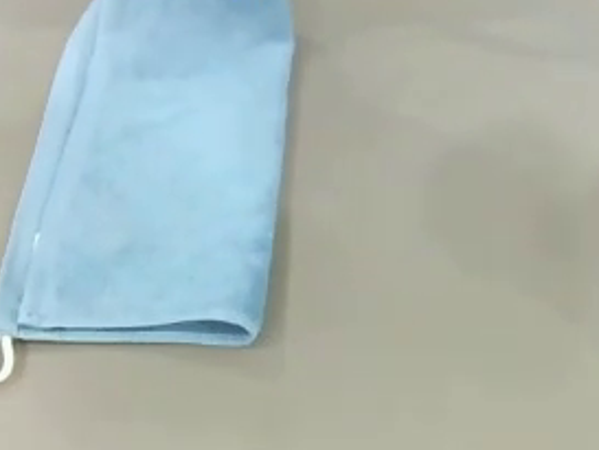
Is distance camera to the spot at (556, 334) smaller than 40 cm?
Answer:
No
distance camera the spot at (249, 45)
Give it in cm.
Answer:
65.6
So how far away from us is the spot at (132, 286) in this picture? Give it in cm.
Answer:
51.1
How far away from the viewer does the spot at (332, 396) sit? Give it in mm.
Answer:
471
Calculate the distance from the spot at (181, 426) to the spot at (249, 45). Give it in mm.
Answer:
338
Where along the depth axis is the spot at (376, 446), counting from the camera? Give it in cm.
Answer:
45.1
